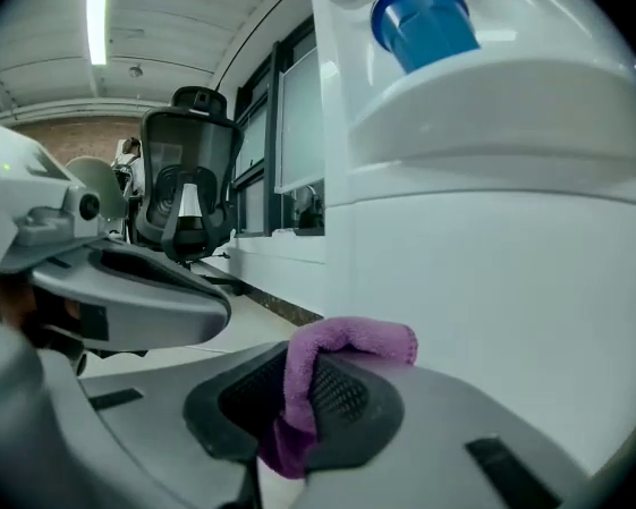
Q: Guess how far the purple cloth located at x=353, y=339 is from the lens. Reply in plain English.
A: It's roughly 83mm from the lens.
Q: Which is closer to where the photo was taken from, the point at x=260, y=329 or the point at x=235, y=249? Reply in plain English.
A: The point at x=260, y=329 is closer to the camera.
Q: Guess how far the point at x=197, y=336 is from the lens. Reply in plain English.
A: Roughly 67mm from the viewpoint.
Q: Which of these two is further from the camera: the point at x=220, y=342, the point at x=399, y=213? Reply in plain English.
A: The point at x=220, y=342, it's more distant.
